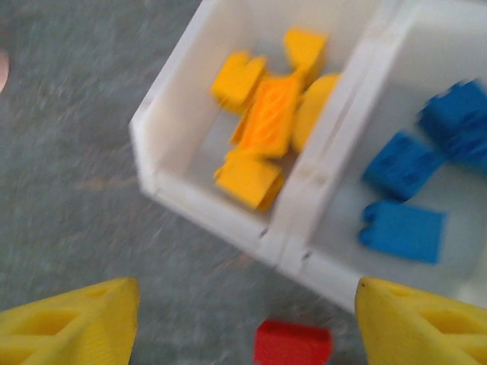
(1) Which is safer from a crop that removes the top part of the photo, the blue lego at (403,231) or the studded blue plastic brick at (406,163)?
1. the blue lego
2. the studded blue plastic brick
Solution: 1. the blue lego
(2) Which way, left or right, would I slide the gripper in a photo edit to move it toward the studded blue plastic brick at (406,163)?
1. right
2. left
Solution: 1. right
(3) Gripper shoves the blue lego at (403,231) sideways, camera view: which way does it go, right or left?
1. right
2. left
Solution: 1. right
